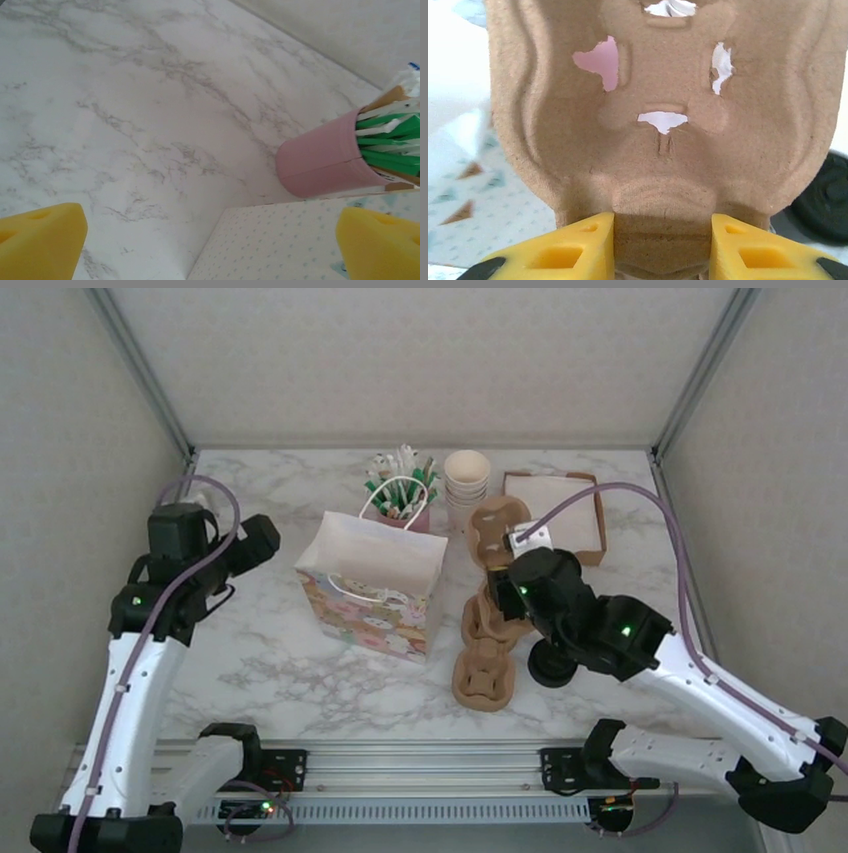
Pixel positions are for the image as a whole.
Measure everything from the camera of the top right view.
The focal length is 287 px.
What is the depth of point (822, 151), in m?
0.09
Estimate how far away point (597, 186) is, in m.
0.10
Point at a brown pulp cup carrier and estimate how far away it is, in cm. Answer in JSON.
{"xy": [667, 80], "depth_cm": 11.5}
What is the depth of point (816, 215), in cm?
24.5
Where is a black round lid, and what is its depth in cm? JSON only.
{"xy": [838, 196], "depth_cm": 24.9}
